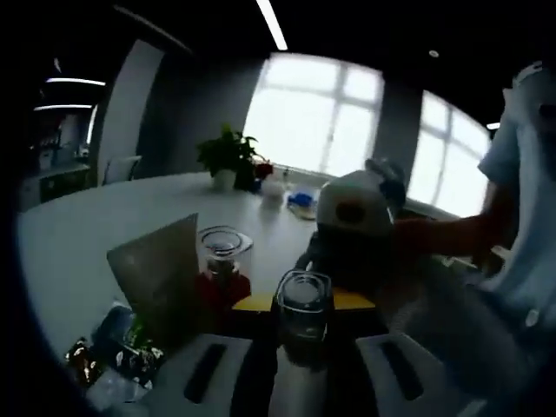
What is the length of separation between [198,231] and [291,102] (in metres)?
2.202

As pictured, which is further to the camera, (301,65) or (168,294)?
(301,65)

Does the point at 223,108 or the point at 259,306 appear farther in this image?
the point at 223,108

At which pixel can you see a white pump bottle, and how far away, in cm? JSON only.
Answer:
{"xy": [221, 269], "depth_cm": 11.1}

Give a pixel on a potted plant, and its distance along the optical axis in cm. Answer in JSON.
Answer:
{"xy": [228, 156], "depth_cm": 91.0}

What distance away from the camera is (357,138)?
2.110m

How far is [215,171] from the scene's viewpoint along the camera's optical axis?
87.9 centimetres

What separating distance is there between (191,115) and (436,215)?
152.33 inches

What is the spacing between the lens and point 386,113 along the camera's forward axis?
1912mm

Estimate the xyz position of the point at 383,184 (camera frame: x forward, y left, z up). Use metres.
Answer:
(0.149, -0.078, 0.026)

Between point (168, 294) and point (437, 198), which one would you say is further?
point (437, 198)

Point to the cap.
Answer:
(302,291)

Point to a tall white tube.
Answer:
[299,380]

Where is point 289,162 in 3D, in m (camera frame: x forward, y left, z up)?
(2.281, 0.073, 0.646)

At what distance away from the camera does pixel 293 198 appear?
959 millimetres

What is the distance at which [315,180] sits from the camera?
7.437 feet

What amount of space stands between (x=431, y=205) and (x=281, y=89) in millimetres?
2627

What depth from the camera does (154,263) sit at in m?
0.060

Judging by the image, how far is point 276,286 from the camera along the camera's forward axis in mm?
325

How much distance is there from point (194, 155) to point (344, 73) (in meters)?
2.382

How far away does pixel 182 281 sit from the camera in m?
0.081
